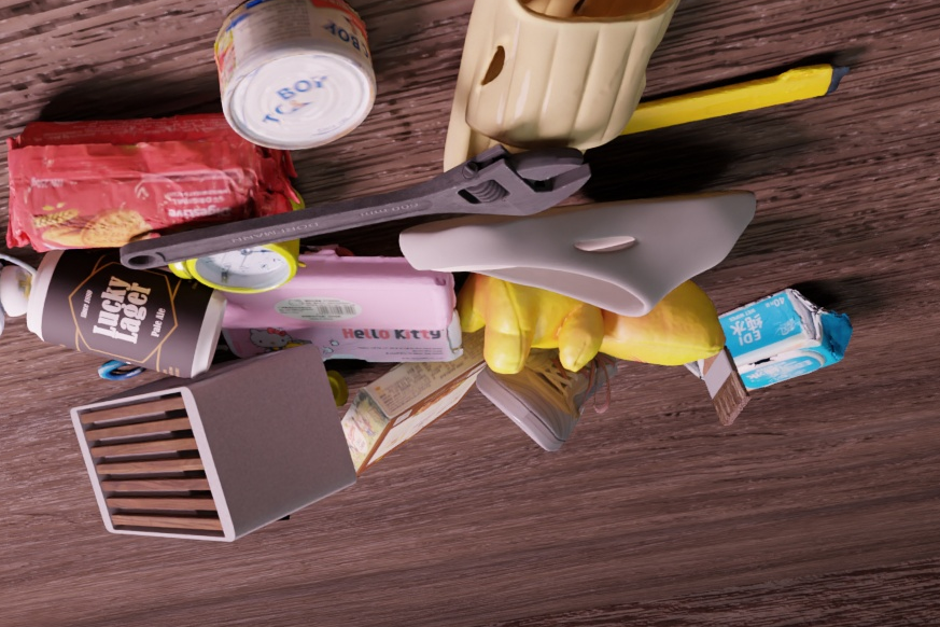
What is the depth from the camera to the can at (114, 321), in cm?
70.9
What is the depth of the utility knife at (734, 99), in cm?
62.9
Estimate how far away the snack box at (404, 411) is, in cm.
91.0
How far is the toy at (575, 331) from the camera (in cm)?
79.1
